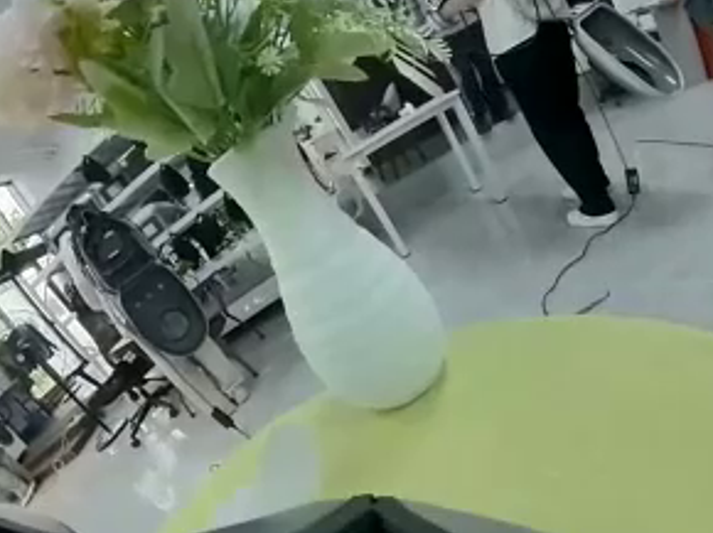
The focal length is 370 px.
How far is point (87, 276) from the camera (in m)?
1.600
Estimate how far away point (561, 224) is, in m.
1.661
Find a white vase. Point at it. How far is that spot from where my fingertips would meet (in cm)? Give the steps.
Where the fingertips would meet: pixel (349, 496), depth ≈ 10.7 cm
White vase: pixel (350, 313), depth ≈ 22.3 cm
Ahead = object depth − fingertip depth = 22.3 − 10.7 = 11.6 cm
Right of the fingertips ≈ -0.6 cm
Down from the fingertips ≈ -5.8 cm
Total distance = √(ahead² + right² + down²) = √(11.6² + (-0.6)² + (-5.8)²) = 13.0 cm
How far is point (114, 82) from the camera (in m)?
0.126
